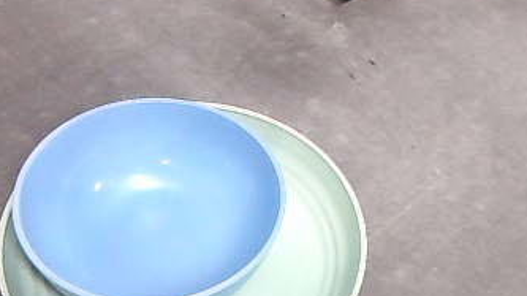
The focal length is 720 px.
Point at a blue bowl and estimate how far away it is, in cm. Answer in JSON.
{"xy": [149, 203], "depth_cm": 43.5}
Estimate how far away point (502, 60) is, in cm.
58.2
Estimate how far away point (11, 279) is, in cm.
37.5
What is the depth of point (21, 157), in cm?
44.7
